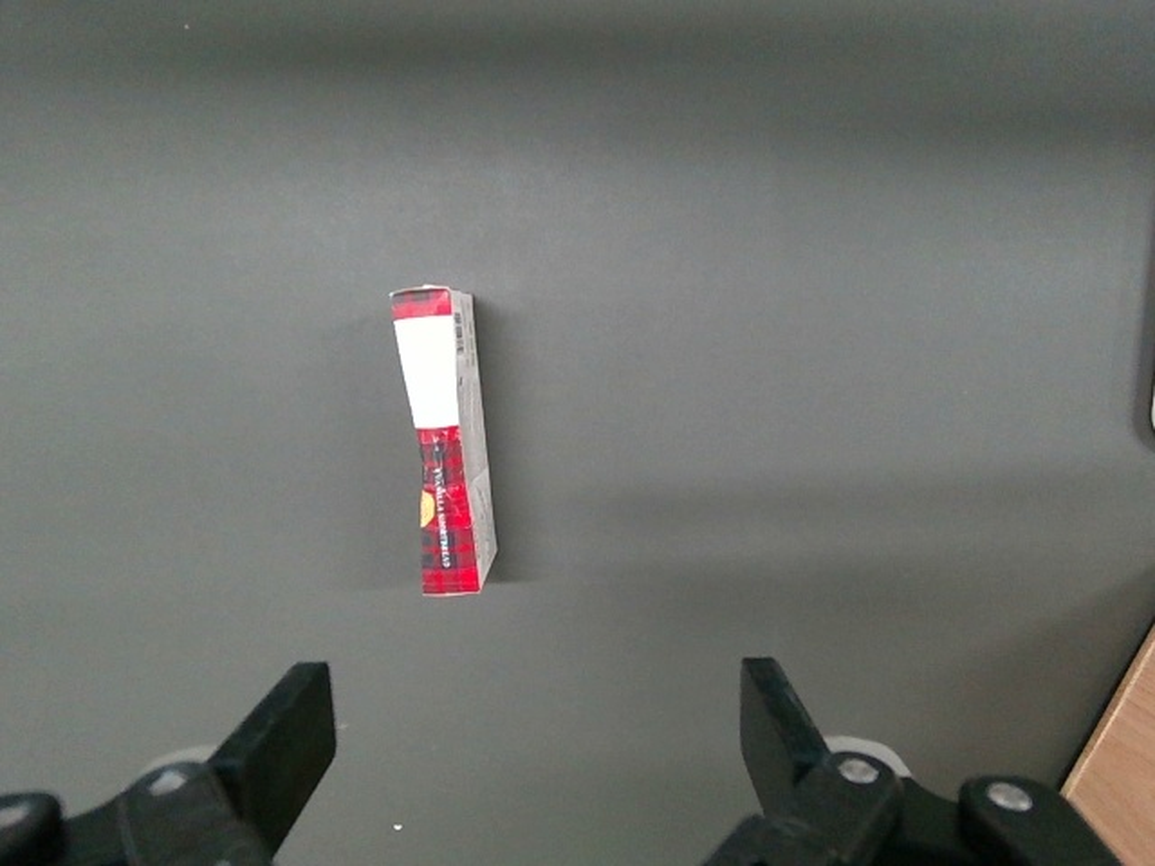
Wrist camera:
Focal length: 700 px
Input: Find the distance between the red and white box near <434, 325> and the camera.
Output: 437 mm.
